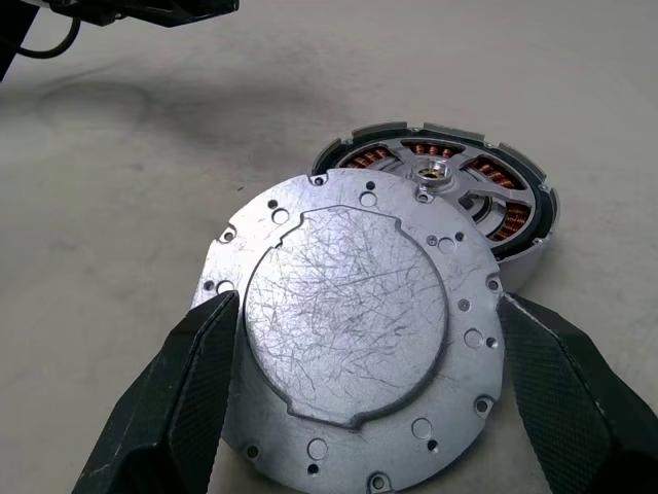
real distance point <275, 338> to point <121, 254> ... 8.5 centimetres
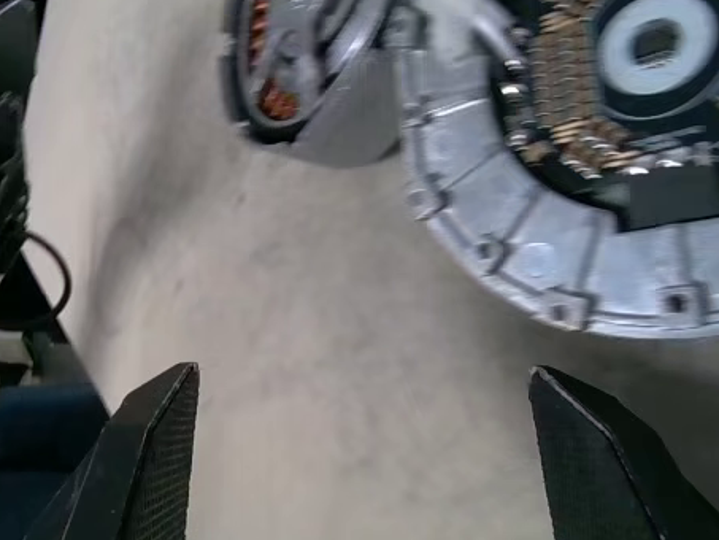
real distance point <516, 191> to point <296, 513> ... 11.1 centimetres
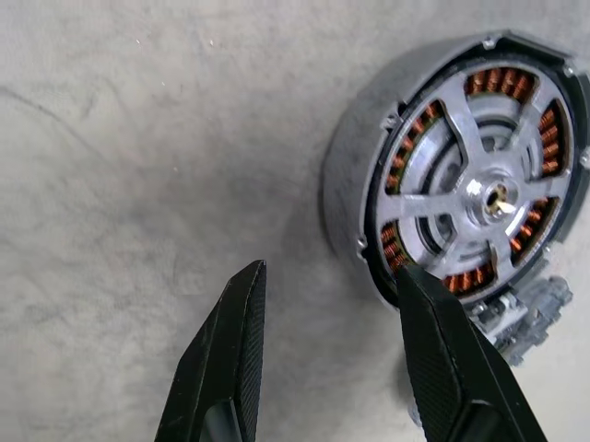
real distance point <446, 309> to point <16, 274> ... 10.8 centimetres
